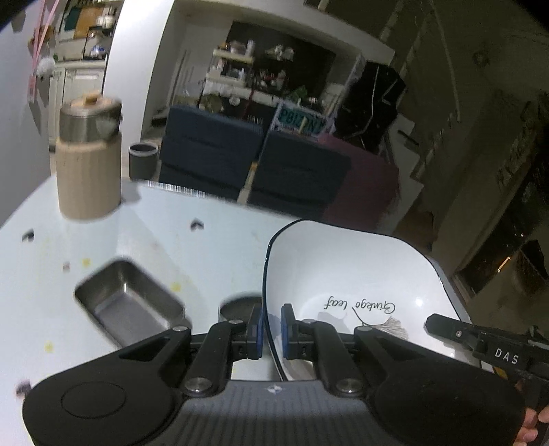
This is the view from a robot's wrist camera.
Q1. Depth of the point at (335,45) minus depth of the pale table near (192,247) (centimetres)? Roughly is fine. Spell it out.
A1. one hundred four centimetres

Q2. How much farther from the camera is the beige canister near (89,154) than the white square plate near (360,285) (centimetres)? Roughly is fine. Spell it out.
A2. ten centimetres

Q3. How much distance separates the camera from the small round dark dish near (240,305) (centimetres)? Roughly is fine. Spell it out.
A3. thirty-five centimetres

